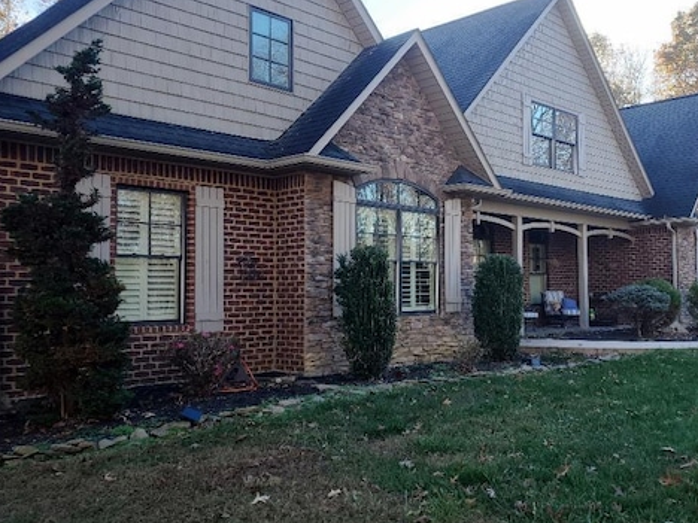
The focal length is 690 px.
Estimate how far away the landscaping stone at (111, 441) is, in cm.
559.8
